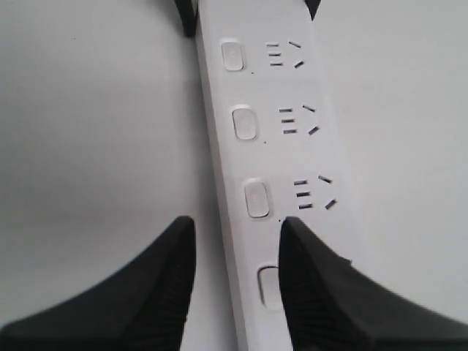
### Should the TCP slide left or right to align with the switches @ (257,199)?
right

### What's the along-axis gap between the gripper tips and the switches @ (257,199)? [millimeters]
~62mm

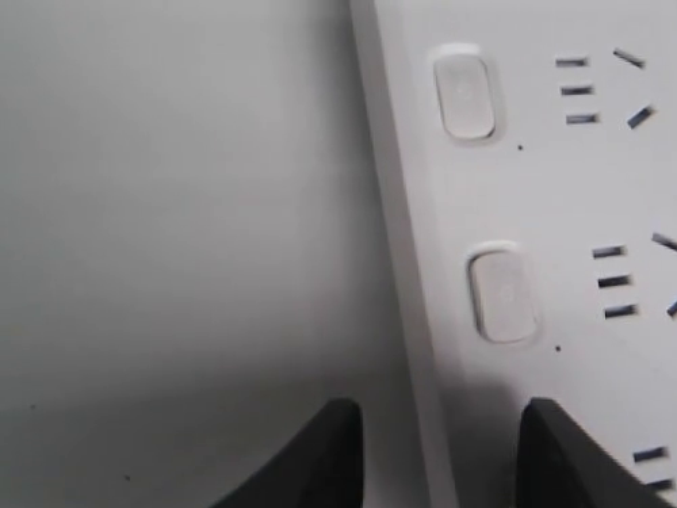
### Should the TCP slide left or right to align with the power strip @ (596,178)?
right

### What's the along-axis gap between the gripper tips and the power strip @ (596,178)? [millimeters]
~35mm

